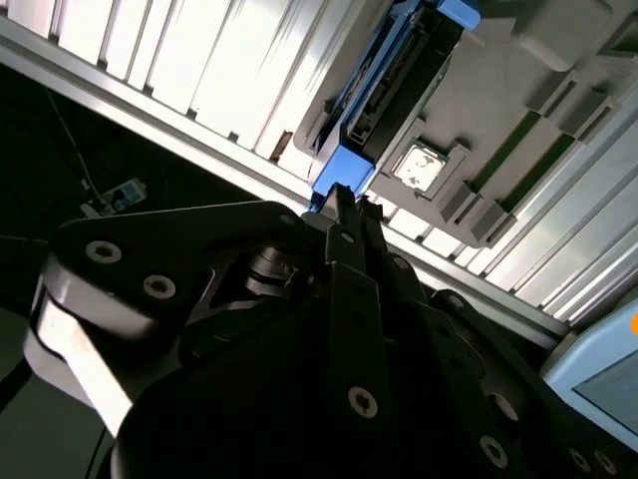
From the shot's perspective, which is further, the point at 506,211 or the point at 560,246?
the point at 560,246

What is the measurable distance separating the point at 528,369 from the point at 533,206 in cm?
30.1

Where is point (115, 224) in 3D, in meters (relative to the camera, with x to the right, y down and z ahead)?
(-0.041, -0.003, 0.080)

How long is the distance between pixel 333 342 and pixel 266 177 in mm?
301

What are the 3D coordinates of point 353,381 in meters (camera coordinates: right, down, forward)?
(0.006, 0.025, 0.068)

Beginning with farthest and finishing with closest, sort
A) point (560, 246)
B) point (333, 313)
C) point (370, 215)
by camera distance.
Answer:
point (560, 246) → point (370, 215) → point (333, 313)

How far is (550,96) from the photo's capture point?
0.289m

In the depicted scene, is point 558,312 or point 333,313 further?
point 558,312

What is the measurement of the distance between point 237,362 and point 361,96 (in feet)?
0.512

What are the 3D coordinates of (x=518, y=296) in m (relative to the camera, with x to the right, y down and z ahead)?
(0.211, 0.062, 0.410)

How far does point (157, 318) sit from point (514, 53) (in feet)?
1.073

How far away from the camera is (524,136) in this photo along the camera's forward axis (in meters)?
0.314

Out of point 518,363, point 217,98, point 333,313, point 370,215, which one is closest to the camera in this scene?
point 333,313

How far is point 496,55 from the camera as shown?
29.6 cm

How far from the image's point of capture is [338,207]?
14.9 centimetres

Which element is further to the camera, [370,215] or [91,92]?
[91,92]

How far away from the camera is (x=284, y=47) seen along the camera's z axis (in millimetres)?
307

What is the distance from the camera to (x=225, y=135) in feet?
1.128

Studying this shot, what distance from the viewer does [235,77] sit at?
0.320m

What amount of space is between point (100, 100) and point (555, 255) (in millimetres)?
443

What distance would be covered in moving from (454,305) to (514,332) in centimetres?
37.3

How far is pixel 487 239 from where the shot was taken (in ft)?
1.152

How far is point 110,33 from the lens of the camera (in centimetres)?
30.8
